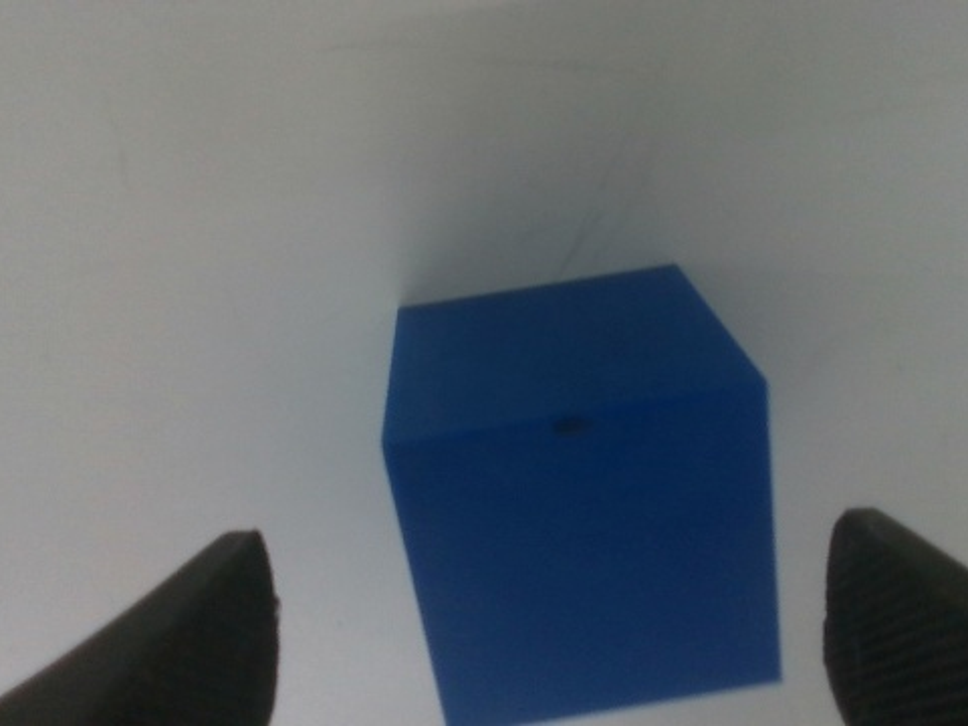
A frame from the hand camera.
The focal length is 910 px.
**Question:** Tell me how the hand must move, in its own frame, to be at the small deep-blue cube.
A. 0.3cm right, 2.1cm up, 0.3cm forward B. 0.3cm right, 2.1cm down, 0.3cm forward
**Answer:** A

